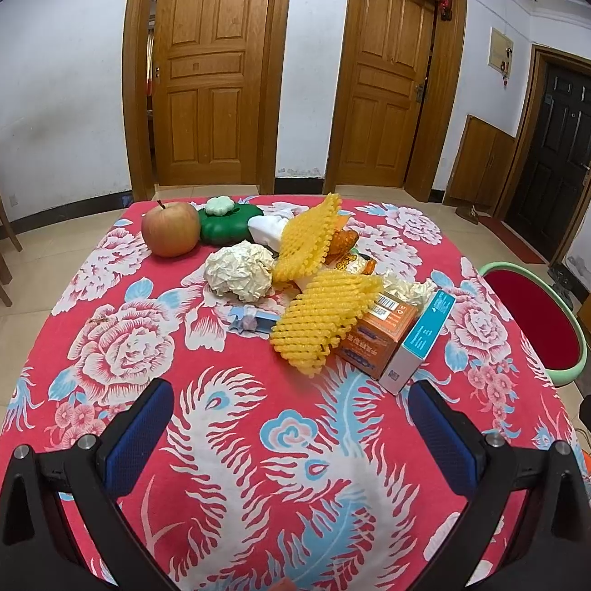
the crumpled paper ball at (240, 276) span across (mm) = 64
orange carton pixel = (381, 337)
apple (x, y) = (170, 228)
